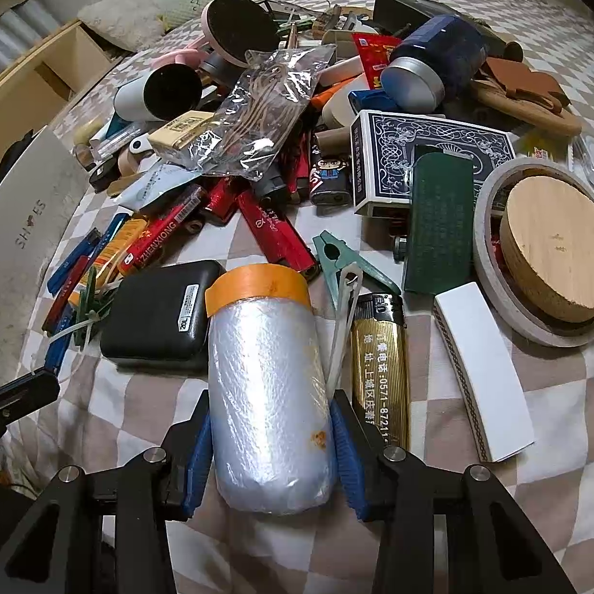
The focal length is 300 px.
Teleop here, how wide is the container at <270, 420> so I can set the jaws? Give it in centimeters. Just the number.
4.0
How much distance separates the camera from the container at <270, 420>? Give it in centimeters. Just the number.
8.6
